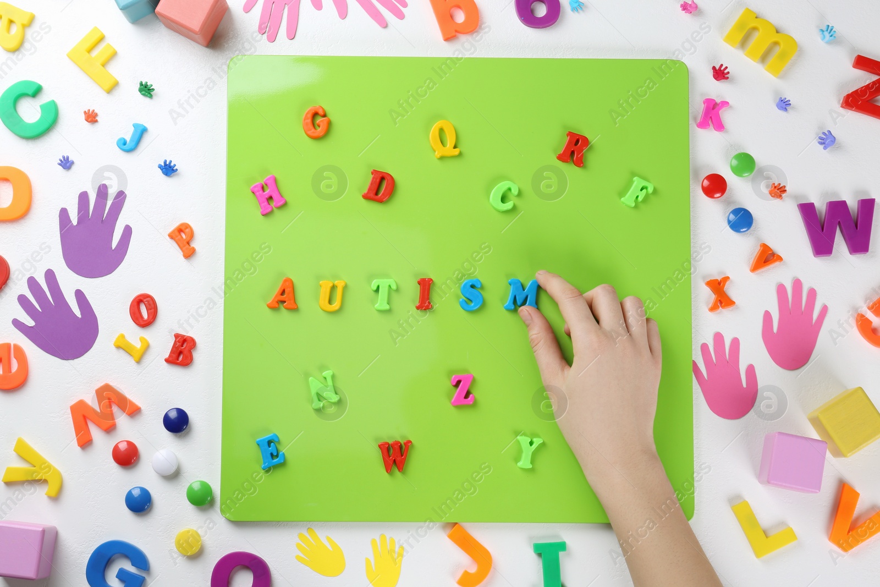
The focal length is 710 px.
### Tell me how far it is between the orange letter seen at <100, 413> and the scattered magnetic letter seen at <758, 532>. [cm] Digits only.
42.1

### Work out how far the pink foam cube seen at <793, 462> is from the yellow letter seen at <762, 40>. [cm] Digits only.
27.0

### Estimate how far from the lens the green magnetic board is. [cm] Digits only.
45.0

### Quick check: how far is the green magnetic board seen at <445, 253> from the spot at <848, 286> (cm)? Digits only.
26.3

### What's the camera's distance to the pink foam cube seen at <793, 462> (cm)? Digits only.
44.1

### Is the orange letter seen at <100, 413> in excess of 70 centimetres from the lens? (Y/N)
N.

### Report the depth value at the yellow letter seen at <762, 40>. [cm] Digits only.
46.4

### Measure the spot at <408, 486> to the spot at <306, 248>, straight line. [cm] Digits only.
16.2

